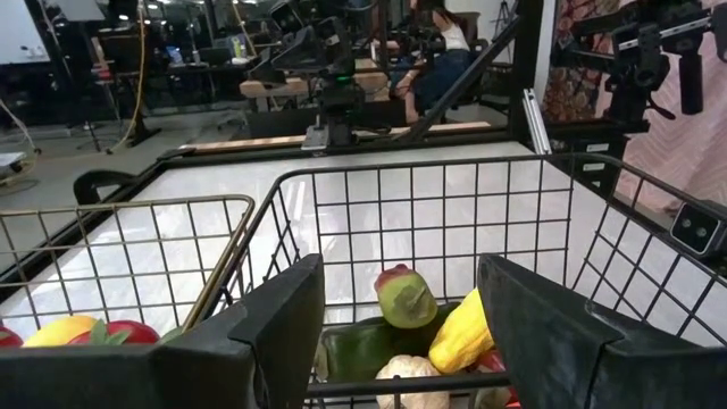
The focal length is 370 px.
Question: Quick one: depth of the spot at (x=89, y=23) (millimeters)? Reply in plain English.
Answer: The spot at (x=89, y=23) appears at a camera distance of 3835 millimeters.

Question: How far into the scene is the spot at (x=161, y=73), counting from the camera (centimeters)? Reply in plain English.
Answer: The spot at (x=161, y=73) sits 404.8 centimeters from the camera.

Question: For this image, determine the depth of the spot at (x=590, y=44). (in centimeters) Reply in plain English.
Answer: The estimated depth of the spot at (x=590, y=44) from the camera is 95.1 centimeters.

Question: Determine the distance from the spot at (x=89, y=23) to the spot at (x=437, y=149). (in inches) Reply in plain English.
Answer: The distance from the spot at (x=89, y=23) to the spot at (x=437, y=149) is 186.0 inches.

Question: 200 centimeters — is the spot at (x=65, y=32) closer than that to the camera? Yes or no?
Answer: no

